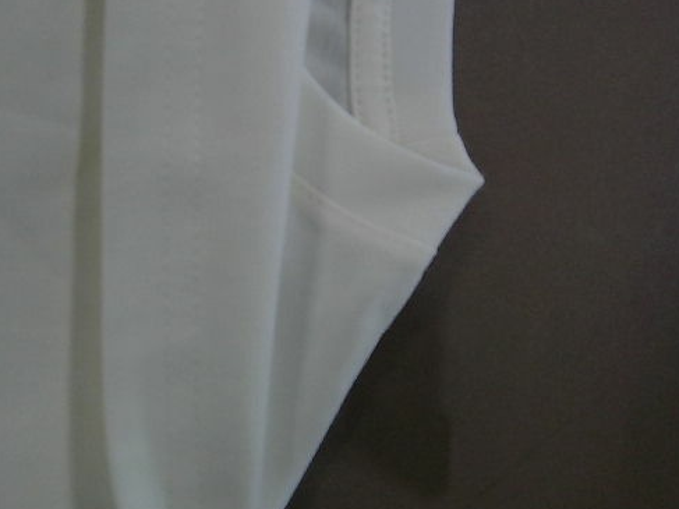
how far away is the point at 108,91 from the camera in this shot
The depth is 13.3 centimetres.
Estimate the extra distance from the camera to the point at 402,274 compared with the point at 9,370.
The gap is 2.7 centimetres.
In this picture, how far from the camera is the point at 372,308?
Approximately 16.1 centimetres.
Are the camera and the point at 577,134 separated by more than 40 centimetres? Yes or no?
No.
